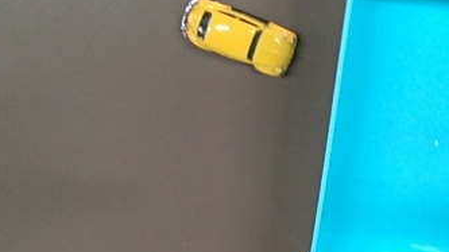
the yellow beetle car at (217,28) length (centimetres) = 11
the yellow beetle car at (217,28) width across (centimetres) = 4
